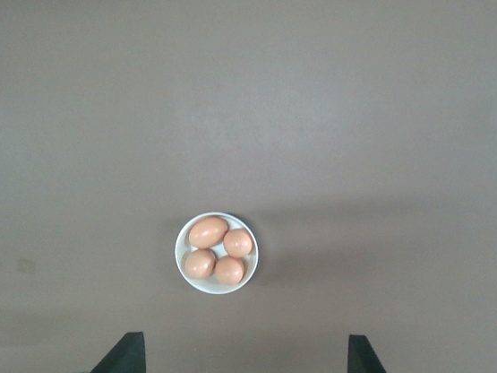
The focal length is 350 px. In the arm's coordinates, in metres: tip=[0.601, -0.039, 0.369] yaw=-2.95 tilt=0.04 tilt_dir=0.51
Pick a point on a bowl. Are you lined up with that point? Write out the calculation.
Bowl: at (209, 284)
Spot straight below the gripper: (272, 224)
Gap right in the image: about -0.092 m
Gap up in the image: about -0.083 m
Image right, in the arm's axes = (cos(yaw), sin(yaw)) = (cos(-2.95), sin(-2.95)) = (-0.982, -0.190)
Image up, in the arm's axes = (-sin(yaw), cos(yaw)) = (0.190, -0.982)
Move = gap right * image right + gap up * image up = -0.092 * (-0.982, -0.190) + (-0.083) * (0.190, -0.982) = (0.075, 0.099) m
New position = tip + move = (0.601, -0.039) + (0.075, 0.099) = (0.676, 0.060) m
Length of the move = sqrt(0.075^2 + 0.099^2) = 0.124 m
Lined up (within 0.02 m)? 0.124 >= 0.02, so no
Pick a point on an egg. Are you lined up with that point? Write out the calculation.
Egg: at (208, 232)
Spot straight below the gripper: (272, 224)
Gap right in the image: about -0.092 m
Gap up in the image: about -0.006 m
Image right, in the arm's axes = (cos(yaw), sin(yaw)) = (cos(-2.95), sin(-2.95)) = (-0.982, -0.190)
Image up, in the arm's axes = (-sin(yaw), cos(yaw)) = (0.190, -0.982)
Move = gap right * image right + gap up * image up = -0.092 * (-0.982, -0.190) + (-0.006) * (0.190, -0.982) = (0.089, 0.023) m
New position = tip + move = (0.601, -0.039) + (0.089, 0.023) = (0.690, -0.016) m
Length of the move = sqrt(0.089^2 + 0.023^2) = 0.092 m
Lined up (within 0.02 m)? 0.092 >= 0.02, so no
